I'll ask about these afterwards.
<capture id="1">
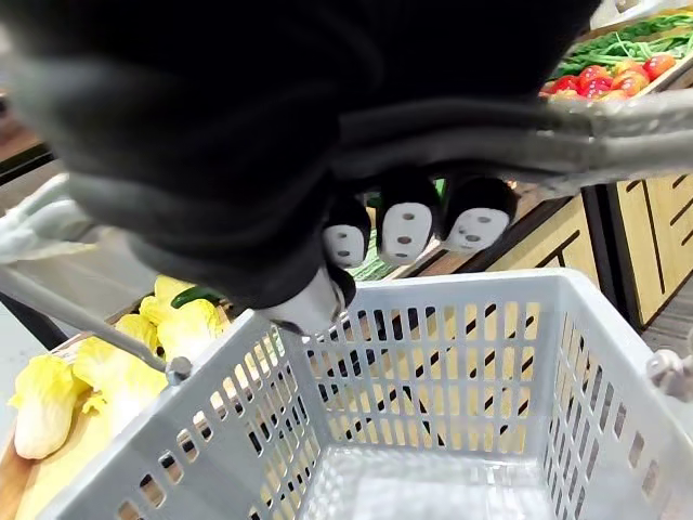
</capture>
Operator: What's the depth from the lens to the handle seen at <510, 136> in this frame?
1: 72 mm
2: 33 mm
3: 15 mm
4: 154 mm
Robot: 1
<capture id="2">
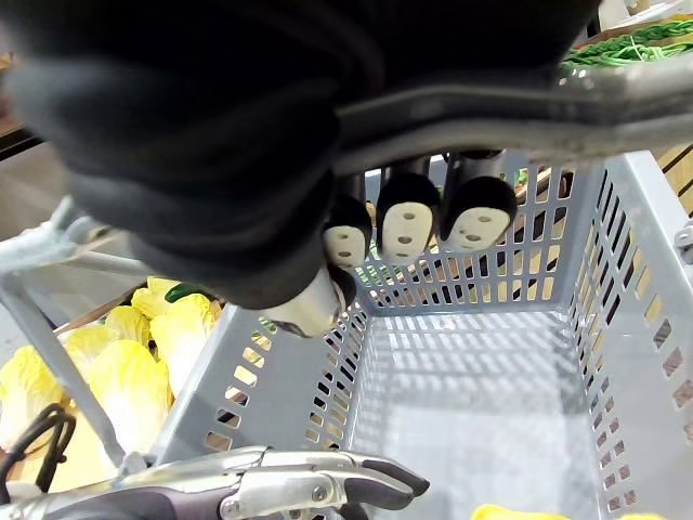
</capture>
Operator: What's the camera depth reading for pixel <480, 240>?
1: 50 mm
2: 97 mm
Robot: 2
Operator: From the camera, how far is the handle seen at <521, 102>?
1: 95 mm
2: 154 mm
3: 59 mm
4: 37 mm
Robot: 3
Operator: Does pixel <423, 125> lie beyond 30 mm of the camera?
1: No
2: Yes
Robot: 2
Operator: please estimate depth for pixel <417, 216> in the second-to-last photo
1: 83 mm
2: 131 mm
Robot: 1
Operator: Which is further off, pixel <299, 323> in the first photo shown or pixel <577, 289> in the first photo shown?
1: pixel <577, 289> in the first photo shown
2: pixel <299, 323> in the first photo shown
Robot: 1
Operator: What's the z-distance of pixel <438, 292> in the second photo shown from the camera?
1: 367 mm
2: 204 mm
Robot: 1
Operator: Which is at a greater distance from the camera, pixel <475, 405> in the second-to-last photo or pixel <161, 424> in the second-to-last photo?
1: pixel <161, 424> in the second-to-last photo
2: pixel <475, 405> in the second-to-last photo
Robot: 2
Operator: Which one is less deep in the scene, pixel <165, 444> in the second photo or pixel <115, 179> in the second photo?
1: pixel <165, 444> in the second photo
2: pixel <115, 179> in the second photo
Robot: 2
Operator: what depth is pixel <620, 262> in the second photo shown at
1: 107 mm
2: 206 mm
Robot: 2
